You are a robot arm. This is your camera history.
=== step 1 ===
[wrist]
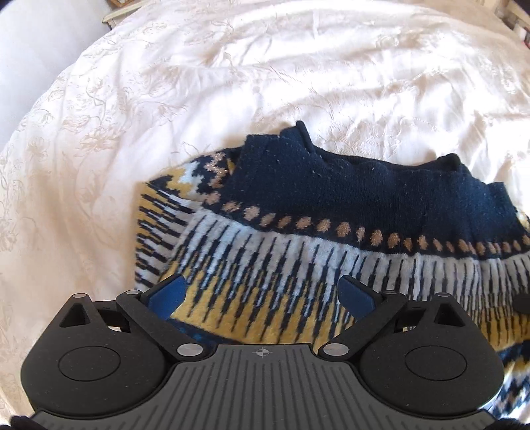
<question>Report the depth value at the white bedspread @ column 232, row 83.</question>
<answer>approx. 24.8 centimetres</answer>
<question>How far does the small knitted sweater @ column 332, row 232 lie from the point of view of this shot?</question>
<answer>approx. 17.9 centimetres</answer>
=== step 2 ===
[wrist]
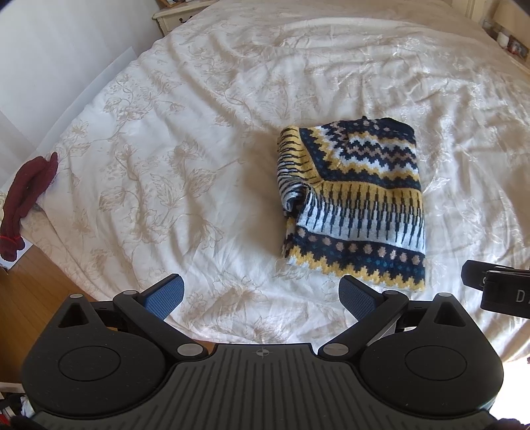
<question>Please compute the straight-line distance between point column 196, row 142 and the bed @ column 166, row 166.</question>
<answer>approx. 6.8 centimetres</answer>
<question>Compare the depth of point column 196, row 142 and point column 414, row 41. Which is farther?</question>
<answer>point column 414, row 41</answer>
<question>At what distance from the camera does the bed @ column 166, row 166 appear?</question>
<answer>approx. 40.7 centimetres</answer>
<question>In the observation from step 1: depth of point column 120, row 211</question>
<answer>approx. 21.1 centimetres</answer>
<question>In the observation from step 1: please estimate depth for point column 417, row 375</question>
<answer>approx. 4.4 centimetres</answer>
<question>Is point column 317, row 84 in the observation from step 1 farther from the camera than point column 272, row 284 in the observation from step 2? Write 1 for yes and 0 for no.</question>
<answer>0</answer>
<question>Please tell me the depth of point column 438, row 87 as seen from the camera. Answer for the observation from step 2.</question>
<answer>approx. 42.8 centimetres</answer>
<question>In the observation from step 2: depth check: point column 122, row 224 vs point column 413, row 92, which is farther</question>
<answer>point column 413, row 92</answer>
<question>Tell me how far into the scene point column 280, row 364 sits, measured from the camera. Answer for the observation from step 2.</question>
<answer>approx. 5.6 centimetres</answer>
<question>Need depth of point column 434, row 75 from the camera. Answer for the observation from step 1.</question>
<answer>approx. 24.6 centimetres</answer>
